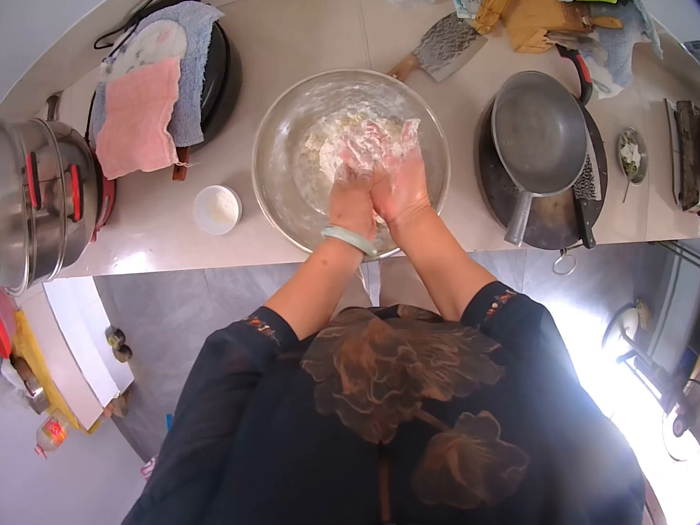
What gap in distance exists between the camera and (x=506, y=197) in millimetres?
467

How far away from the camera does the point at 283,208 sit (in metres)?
0.491

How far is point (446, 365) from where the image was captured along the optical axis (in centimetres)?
22.1

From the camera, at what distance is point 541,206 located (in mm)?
462

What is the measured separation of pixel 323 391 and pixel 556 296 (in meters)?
1.401

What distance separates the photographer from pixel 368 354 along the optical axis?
0.781ft

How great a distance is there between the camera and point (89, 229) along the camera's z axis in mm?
402

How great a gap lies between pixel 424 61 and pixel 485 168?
0.221 m

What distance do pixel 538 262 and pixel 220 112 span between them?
4.359 ft

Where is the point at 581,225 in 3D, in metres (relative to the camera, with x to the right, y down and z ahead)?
(0.470, -0.072, 0.455)

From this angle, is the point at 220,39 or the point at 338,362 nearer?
the point at 338,362

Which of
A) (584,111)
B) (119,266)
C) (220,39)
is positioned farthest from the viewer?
(119,266)

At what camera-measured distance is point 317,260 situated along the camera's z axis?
34.5cm

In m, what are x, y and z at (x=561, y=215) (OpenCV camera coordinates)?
(0.420, -0.089, 0.463)

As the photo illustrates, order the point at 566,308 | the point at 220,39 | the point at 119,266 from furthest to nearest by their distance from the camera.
the point at 566,308 → the point at 119,266 → the point at 220,39

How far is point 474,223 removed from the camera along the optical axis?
1.819ft

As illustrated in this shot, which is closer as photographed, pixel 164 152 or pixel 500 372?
pixel 500 372

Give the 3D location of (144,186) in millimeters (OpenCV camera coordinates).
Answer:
(-437, -165, 502)

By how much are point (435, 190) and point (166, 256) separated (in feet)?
1.891

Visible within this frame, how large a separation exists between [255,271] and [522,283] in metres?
1.259

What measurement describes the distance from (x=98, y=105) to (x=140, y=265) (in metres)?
0.396

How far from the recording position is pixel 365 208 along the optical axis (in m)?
0.359

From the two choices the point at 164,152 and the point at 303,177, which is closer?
the point at 164,152
